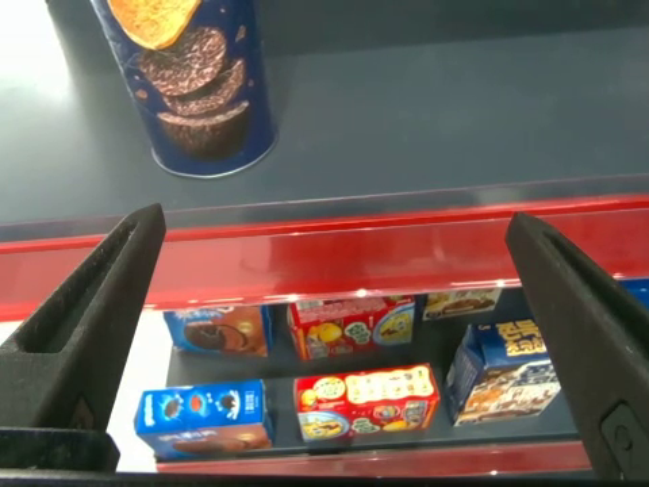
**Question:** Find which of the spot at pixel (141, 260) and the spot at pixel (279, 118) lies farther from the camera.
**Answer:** the spot at pixel (279, 118)

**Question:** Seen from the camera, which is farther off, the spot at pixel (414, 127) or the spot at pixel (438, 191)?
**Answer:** the spot at pixel (414, 127)

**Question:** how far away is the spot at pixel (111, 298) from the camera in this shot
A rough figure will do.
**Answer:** 91 millimeters

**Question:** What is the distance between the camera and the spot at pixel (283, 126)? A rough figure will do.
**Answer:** 239 millimeters

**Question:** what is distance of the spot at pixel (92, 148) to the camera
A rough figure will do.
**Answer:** 233 millimeters

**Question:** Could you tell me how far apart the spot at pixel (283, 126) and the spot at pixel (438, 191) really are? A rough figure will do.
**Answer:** 92 millimeters

